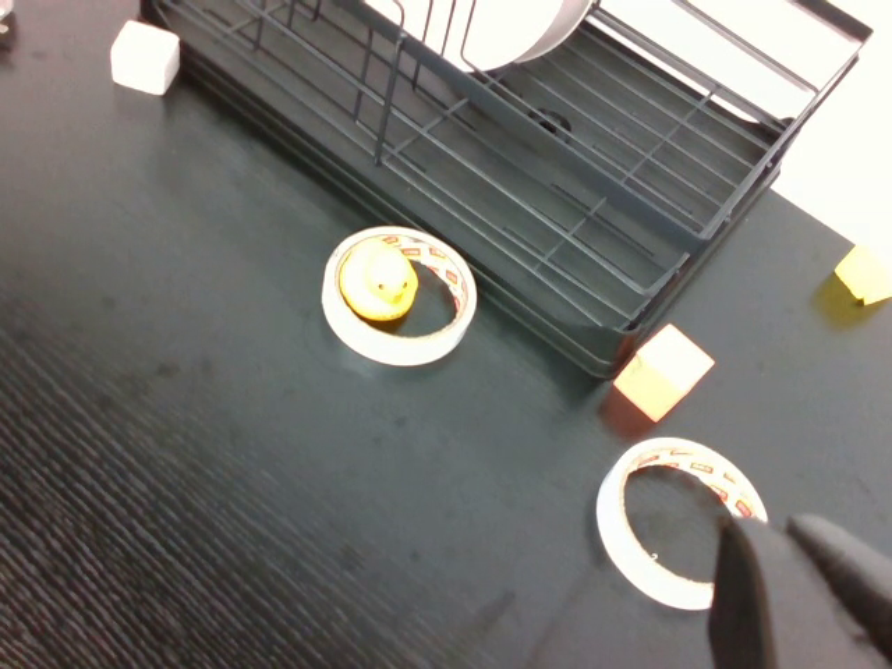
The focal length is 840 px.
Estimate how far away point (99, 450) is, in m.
0.423
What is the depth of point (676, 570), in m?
0.470
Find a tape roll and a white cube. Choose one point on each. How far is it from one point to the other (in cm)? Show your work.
Tape roll: pixel (392, 349), depth ≈ 48.7 cm
White cube: pixel (144, 49), depth ≈ 55.1 cm
Gap across the image ≈ 25.4 cm
Depth gap = 55.1 − 48.7 = 6.4 cm
Distance = √(gap across the image² + depth gap²) = √(25.4² + 6.4²) = 26.2 cm
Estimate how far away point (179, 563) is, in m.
0.403
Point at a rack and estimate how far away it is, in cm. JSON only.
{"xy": [583, 174], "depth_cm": 44.5}
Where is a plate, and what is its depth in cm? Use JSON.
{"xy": [503, 28], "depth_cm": 61.0}
